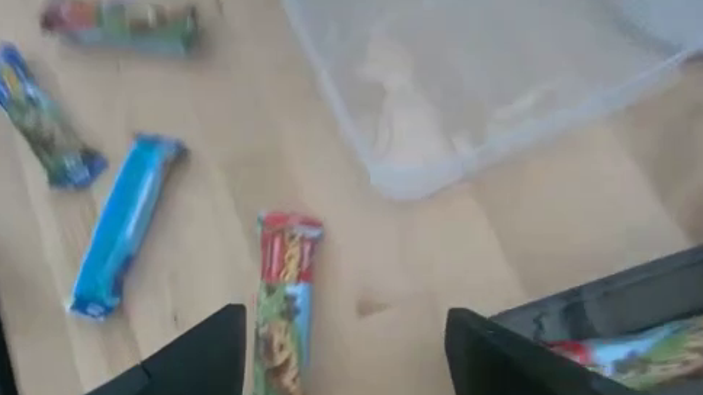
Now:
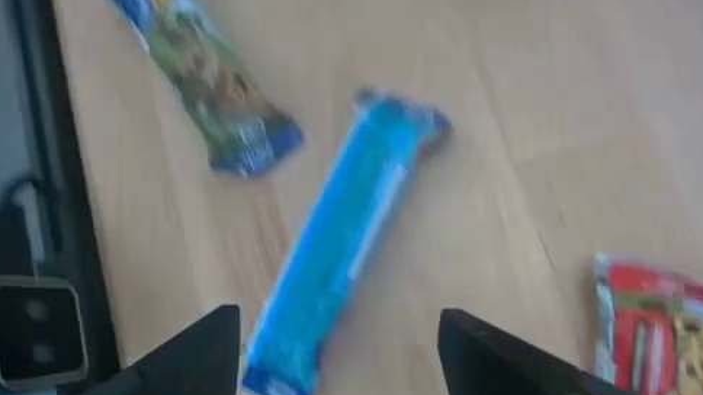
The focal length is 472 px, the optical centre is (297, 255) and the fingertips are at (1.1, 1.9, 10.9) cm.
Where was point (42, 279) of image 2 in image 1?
out of view
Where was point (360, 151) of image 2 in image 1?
[132, 166]
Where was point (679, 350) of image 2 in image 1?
[285, 248]
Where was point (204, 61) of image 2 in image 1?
[41, 123]
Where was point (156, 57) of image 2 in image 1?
[12, 121]
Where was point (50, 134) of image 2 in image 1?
out of view
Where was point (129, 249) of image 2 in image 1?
[3, 243]
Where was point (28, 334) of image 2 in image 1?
out of view
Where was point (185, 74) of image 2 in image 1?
[30, 130]
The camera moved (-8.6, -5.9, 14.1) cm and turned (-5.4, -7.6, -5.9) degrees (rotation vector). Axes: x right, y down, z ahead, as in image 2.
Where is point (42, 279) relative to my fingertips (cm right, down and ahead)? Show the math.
Match in image 1: out of view, so can't triangulate
Depth by eye ≈ 20.5 cm
Right of the camera = (x − centre x) × depth ÷ focal length = (42 − 297) × 20.5 ÷ 472 = -11.1 cm
Down from the camera = (y − centre y) × depth ÷ focal length = (279 − 255) × 20.5 ÷ 472 = 1.0 cm
From the fingertips = (right, down, depth) − fingertips = (-11.1, 1.0, 20.5) − (1.1, 1.9, 10.9) = (-12.2, -0.9, 9.6) cm
Would the fingertips close on that exact spot? no
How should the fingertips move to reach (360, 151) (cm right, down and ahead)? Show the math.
Match in image 1: (132, 166)
Lens distortion: small
With the camera's turn undone = (132, 166) rotated by (5.4, 7.6, 5.9) degrees = (208, 110)
Shift in x = 208 − 360 = -152 px
Pixels from centre = 208 − 297 = -89 px
Depth = (focal length × move right − pixels from centre × move ahead) ÷ shift = (472 × (-8.6) − (-89) × 14.1) ÷ (-152) = (-4059.2 − (-1254.9)) ÷ (-152) = -2804.3 ÷ (-152) = 18.4 cm
Right of the camera = (x − centre x) × depth ÷ focal length = (360 − 297) × 18.4 ÷ 472 = 2.5 cm
Down from the camera = (y − centre y) × depth ÷ focal length = (151 − 255) × 18.4 ÷ 472 = -4.1 cm
From the fingertips = (right, down, depth) − fingertips = (2.5, -4.1, 18.4) − (1.1, 1.9, 10.9) = (1.4, -6.0, 7.5) cm
Would the fingertips close on that exact spot? no
